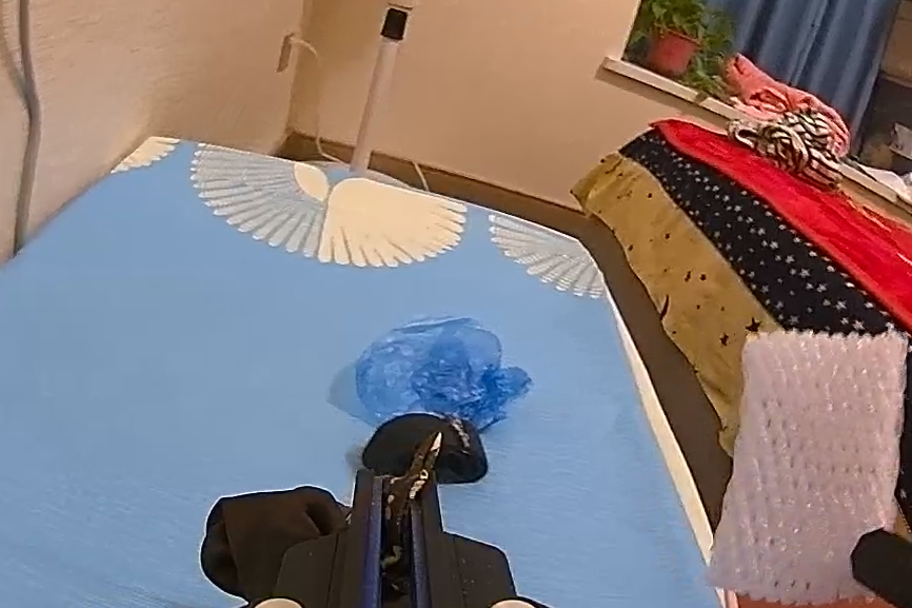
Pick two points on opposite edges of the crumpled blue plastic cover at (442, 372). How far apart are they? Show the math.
True span ≈ 10.9 cm
Endpoints: (352, 365), (530, 380)
Span in pixels = sqrt((530 - 352)^2 + (380 - 365)^2) = 179 px
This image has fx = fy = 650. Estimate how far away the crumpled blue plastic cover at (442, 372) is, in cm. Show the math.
Depth = focal length * true span / span in pixels = 650 * 10.9 / 179 = 39.6 cm
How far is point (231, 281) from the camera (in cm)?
44.7
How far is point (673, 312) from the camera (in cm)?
86.6
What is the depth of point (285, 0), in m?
1.131
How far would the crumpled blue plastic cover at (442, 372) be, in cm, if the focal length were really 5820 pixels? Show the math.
Depth = focal length * true span / span in pixels = 5820 * 10.9 / 179 = 354.4 cm
